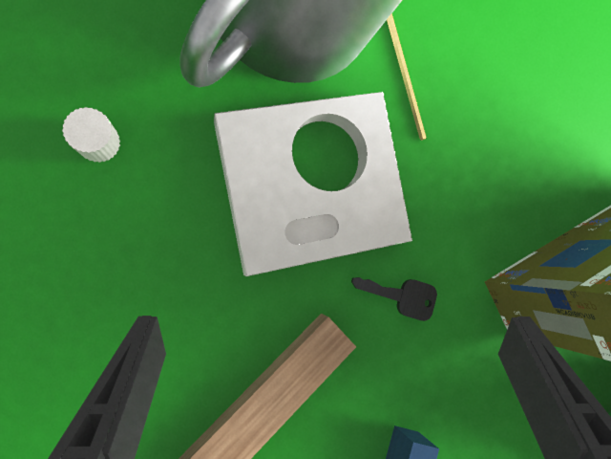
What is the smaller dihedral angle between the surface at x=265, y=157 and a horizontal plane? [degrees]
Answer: Around 0 degrees.
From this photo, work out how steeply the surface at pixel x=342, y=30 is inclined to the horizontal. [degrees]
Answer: Around 90 degrees.
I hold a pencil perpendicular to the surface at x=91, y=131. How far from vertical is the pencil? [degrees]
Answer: Around 0 degrees.
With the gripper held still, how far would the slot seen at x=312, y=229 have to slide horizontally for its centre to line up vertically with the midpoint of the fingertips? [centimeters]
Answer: Around 3.7 cm.
